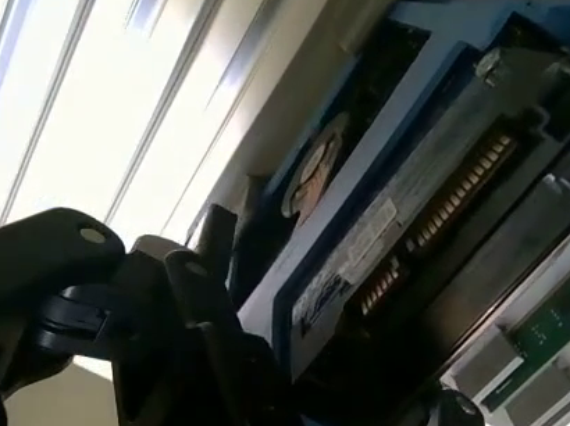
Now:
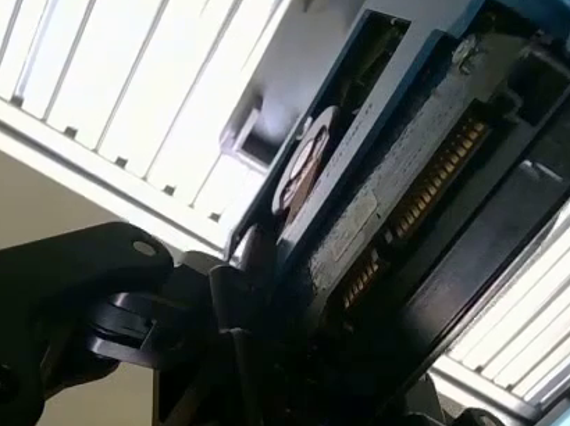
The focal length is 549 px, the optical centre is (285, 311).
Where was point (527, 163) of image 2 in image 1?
moved
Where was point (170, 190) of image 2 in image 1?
hidden
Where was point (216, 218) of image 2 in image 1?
hidden
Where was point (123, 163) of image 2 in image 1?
hidden
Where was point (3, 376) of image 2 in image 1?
on the gripper
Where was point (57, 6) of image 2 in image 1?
out of view
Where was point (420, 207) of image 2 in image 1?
moved
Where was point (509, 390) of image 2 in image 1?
out of view
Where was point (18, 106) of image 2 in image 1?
out of view
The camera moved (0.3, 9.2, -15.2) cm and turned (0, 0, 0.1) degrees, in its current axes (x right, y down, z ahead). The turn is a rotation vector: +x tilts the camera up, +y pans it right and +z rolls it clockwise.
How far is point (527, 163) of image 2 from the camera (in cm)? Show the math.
Same point in image 1: it moved, so can't triangulate
Depth by eye ~ 8.6 cm
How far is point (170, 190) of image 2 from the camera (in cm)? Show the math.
Same point in image 1: hidden, so can't triangulate
Depth by eye ~ 42.2 cm
